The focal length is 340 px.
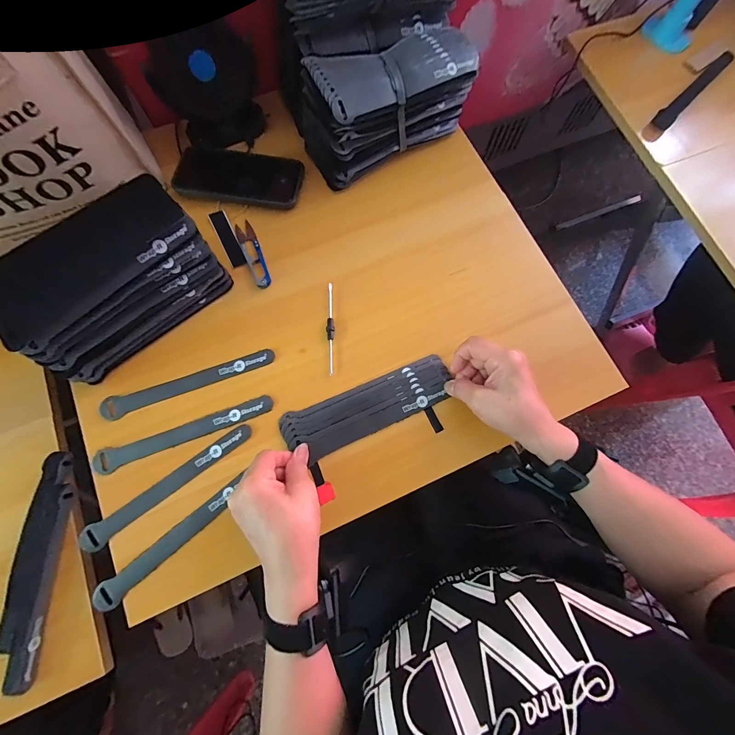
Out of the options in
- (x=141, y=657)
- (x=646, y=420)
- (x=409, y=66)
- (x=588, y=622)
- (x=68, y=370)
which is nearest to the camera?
(x=588, y=622)

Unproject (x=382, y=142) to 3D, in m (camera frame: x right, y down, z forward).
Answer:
(0.019, -0.287, 0.437)

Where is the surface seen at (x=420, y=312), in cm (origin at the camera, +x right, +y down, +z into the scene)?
(6.6, -6.9, 42.8)

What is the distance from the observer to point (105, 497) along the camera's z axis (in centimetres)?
37.1

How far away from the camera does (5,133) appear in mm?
303

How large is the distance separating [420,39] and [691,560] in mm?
623

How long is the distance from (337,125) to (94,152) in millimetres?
264

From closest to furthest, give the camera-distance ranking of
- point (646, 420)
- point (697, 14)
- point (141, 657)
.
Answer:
point (697, 14) → point (141, 657) → point (646, 420)

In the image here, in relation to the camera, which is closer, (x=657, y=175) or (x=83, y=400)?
(x=83, y=400)

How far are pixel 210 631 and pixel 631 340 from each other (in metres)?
1.273

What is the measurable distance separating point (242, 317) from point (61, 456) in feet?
0.891

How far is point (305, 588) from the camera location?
0.295 meters

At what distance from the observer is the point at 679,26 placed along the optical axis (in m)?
0.565

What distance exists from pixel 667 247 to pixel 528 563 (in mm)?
1156

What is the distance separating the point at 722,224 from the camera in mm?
635

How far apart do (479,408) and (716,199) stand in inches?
44.25

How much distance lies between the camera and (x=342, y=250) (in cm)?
44.0

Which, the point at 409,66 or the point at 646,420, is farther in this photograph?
the point at 646,420

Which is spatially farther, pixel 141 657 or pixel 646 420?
pixel 646 420

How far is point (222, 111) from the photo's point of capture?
45.4cm

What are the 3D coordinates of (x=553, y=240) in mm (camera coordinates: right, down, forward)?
(573, -393, 1056)

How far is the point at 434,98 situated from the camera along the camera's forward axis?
0.429 metres

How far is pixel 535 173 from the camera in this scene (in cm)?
104.8
